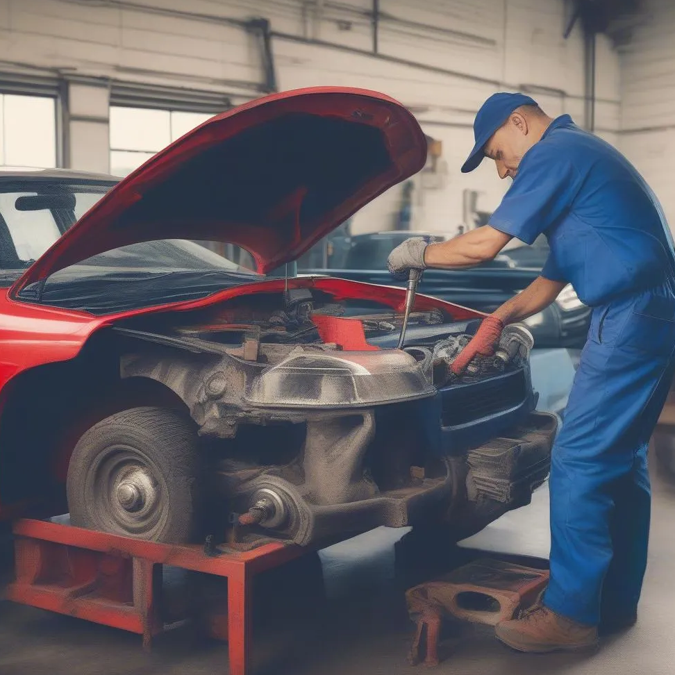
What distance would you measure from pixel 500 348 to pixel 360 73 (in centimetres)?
826

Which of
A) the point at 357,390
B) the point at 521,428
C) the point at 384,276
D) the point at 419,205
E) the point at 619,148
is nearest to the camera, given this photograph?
the point at 357,390

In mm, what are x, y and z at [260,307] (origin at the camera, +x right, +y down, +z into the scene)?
(-253, -97, 3104)

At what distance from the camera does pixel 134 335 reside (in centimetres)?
267

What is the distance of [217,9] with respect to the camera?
9.43 metres

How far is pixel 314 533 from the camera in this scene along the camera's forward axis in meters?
2.54

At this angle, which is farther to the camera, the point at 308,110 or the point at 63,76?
the point at 63,76

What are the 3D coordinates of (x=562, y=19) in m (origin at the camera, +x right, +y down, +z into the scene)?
(3.23, -4.57, 13.51)

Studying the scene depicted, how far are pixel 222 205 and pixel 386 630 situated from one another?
1502 millimetres

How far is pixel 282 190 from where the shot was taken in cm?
323

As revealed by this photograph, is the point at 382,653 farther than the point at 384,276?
No

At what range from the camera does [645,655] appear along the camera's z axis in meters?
2.84

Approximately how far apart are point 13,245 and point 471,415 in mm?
1751

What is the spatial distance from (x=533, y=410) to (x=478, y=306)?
155 cm

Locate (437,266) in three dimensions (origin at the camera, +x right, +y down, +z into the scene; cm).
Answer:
(31, -22, 295)

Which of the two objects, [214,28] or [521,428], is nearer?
[521,428]

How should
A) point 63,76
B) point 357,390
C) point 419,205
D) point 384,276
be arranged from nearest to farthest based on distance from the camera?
point 357,390 < point 384,276 < point 63,76 < point 419,205

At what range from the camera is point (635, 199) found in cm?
280

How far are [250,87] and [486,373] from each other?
722 cm

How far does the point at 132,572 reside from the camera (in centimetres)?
292

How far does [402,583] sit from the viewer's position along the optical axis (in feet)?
11.4

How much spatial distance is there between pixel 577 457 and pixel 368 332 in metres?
0.84

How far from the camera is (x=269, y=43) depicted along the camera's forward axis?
985 centimetres
